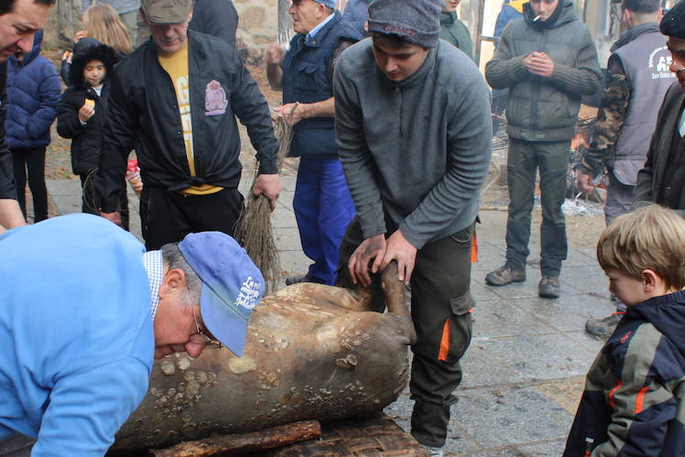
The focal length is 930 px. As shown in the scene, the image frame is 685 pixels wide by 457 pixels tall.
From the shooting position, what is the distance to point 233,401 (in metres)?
3.08

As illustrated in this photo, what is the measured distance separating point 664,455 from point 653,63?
12.4ft

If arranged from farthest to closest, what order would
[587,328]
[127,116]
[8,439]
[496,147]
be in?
[496,147] > [587,328] > [127,116] > [8,439]

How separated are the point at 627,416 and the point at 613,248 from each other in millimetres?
472

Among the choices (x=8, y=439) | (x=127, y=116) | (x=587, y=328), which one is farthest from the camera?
(x=587, y=328)

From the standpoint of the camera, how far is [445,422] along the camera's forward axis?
3743mm

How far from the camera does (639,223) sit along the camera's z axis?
261 centimetres

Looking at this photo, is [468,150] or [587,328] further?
[587,328]

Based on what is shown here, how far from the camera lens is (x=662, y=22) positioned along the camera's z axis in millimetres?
3205

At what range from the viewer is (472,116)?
348 centimetres

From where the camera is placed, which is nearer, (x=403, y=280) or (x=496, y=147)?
(x=403, y=280)

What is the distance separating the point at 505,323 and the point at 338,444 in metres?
2.76

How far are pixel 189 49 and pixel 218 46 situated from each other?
171mm

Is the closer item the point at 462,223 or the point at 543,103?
the point at 462,223

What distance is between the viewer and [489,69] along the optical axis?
20.9ft

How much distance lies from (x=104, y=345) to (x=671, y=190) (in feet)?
7.24

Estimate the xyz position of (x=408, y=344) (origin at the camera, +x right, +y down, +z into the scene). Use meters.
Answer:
(0.24, 0.43, 3.40)

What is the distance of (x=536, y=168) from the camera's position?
21.0ft

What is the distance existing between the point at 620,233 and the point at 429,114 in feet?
3.59

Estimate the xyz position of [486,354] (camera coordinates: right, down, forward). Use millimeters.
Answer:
(812, 714, 5238)

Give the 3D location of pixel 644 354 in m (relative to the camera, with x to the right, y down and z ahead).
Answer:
(0.80, 0.34, 2.48)

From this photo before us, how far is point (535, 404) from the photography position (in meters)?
4.62

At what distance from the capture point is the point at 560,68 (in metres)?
6.10
